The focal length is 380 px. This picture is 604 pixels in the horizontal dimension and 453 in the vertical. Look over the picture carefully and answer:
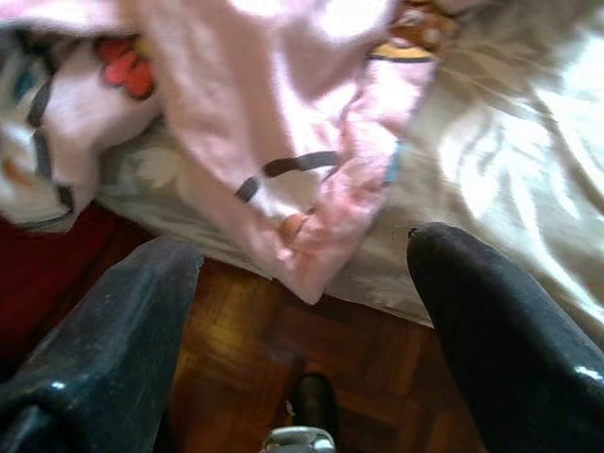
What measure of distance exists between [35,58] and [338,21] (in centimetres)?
19.7

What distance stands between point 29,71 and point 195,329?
21.38 inches

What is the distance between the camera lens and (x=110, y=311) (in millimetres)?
61

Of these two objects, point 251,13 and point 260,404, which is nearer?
point 251,13

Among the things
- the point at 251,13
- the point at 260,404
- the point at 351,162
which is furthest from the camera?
the point at 260,404

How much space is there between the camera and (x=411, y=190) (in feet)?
0.881

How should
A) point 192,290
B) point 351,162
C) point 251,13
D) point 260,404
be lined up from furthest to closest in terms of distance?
point 260,404, point 351,162, point 251,13, point 192,290

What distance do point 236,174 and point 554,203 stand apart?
0.719ft

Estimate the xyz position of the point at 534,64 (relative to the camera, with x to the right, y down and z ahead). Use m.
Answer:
(0.162, -0.113, 0.261)

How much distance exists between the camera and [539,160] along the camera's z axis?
0.844 feet

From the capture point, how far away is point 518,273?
7.0 cm

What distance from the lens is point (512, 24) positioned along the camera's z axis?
264 millimetres

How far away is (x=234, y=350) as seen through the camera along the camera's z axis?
27.03 inches

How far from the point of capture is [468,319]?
0.251ft

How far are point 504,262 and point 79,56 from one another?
0.279 m

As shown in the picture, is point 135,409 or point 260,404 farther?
point 260,404

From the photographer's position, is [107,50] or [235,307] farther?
[235,307]

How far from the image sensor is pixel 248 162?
0.830ft

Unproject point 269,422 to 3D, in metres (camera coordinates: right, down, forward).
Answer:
(-0.058, 0.347, 0.667)

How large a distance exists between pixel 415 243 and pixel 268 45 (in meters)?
0.166

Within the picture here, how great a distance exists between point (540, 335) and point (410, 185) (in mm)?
216

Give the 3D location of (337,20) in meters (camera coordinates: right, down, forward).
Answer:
(0.022, -0.126, 0.229)

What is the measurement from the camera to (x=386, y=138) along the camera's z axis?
0.251 m
